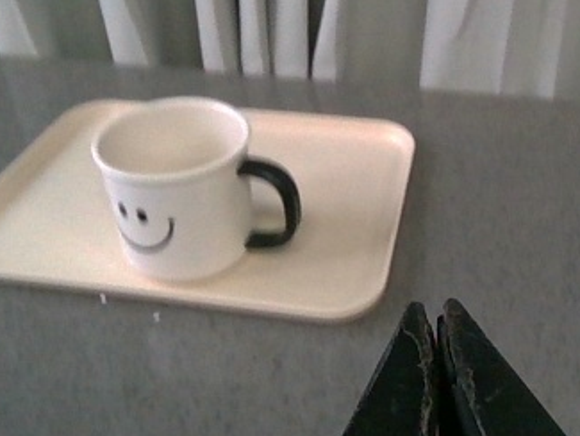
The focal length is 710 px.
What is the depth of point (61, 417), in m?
0.37
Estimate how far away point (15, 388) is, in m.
0.39
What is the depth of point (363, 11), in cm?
66.0
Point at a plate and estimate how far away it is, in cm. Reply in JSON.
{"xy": [38, 226], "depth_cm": 50.4}
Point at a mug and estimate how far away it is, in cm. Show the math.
Pixel: (204, 134)
Edge pixels: (171, 99), (225, 267)
Span in the image = √((225 − 171)² + (267 − 99)²) = 176 px
Physical span ≈ 11.7 cm
Distance = focal length × physical span / span in the image = 710 × 11.7 / 176 = 47.2 cm
